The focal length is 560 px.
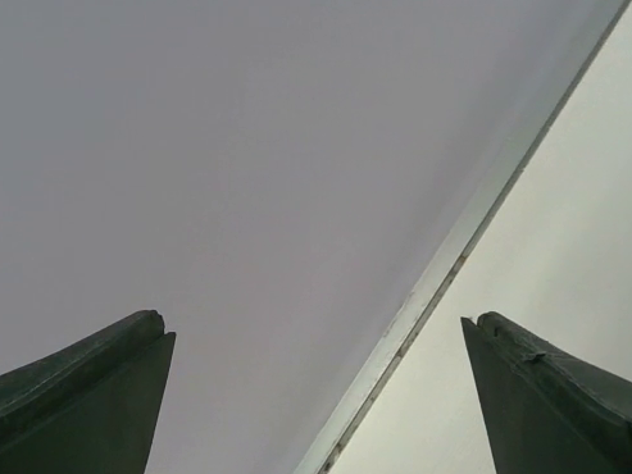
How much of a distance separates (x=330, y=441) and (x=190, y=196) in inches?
9.22

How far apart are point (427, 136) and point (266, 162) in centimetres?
12.3

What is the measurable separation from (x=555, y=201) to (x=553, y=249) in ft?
0.107

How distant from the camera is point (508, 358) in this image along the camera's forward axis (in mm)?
115

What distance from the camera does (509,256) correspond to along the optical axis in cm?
36.3

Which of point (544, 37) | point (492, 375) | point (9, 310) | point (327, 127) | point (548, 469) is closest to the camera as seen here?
point (548, 469)

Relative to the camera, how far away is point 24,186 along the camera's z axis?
27.1 cm

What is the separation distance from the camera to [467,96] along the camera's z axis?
0.391 meters

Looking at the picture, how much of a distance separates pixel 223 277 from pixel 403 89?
0.167 meters

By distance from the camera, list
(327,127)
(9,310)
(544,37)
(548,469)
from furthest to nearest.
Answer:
(544,37)
(327,127)
(9,310)
(548,469)

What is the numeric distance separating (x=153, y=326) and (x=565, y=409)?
3.84 inches

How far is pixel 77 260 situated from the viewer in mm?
297

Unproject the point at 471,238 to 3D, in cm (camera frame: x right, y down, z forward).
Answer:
(11.2, 0.2, 39.7)

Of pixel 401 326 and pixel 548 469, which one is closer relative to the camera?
pixel 548 469

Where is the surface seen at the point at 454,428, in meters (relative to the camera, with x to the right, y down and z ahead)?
(0.089, 0.123, 0.347)

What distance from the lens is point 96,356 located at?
0.109m

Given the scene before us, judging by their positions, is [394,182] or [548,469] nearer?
[548,469]

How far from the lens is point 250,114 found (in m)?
0.314

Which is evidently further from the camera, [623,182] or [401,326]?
[401,326]

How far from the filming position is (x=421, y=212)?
41.4cm

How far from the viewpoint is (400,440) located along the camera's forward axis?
375 mm

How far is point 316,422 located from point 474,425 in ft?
0.495

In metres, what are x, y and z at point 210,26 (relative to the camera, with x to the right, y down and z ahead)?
(-0.052, -0.105, 0.284)
